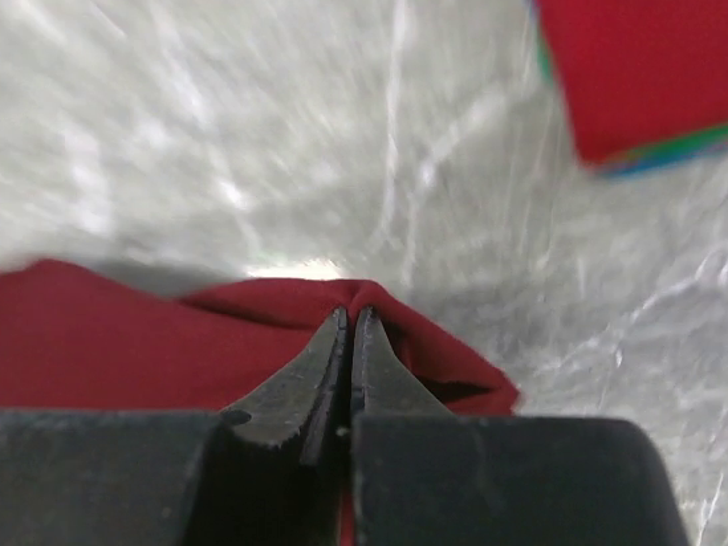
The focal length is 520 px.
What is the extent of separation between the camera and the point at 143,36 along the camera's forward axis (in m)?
0.416

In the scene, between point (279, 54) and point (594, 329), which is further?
point (279, 54)

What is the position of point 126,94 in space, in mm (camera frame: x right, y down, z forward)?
(-192, -144, 416)

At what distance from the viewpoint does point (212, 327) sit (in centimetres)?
38.3

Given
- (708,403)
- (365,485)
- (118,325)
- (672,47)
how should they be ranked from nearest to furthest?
(365,485)
(672,47)
(708,403)
(118,325)

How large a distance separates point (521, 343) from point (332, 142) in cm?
20.3

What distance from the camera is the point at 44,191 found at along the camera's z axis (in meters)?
0.423

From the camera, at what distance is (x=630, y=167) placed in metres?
0.360

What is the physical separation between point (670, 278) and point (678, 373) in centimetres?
6.5

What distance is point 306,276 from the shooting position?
0.390 m

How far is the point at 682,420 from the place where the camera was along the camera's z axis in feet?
1.147

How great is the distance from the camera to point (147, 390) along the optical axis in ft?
1.283

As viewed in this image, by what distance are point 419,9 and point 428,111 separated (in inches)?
3.14

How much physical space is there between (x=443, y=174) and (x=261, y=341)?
0.588 ft

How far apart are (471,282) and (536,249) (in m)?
0.052

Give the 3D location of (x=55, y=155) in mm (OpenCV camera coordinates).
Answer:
(-253, -96, 423)

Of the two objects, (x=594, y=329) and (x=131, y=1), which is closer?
(x=594, y=329)

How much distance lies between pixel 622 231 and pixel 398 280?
0.530 feet

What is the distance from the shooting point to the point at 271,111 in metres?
0.399

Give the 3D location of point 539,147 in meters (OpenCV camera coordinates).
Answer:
(0.126, -0.090, 0.369)

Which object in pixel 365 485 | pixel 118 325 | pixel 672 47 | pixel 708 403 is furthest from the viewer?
pixel 118 325

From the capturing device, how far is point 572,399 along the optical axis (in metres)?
0.360

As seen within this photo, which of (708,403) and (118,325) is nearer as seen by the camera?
(708,403)
